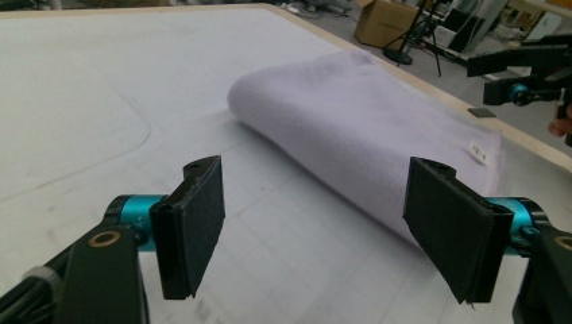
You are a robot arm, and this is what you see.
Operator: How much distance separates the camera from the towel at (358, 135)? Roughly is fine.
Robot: ~7 inches
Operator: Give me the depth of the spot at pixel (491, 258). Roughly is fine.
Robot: ~3 inches
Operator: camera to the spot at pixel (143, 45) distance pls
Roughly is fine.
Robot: ~12 inches
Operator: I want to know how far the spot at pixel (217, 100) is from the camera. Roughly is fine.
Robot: ~10 inches
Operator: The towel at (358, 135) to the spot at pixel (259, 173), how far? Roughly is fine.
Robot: ~3 inches
